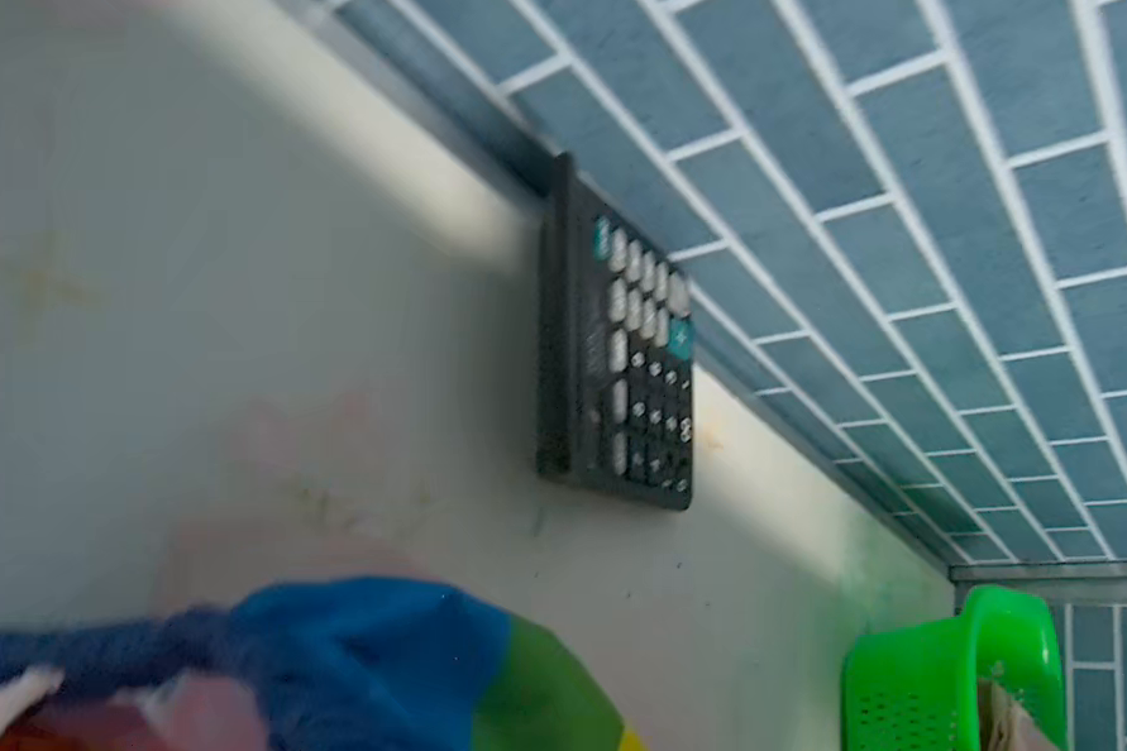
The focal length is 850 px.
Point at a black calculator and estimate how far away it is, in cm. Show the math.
Pixel: (615, 440)
Endpoints: (615, 494), (619, 214)
Apparent size = sqrt((619 - 615)^2 + (494 - 214)^2) = 280 px
Real size: about 11.6 cm
Depth = focal length * real size / apparent size = 850 * 11.6 / 280 = 35.2 cm
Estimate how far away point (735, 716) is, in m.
0.485
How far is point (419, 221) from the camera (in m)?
0.321
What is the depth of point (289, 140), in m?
0.280
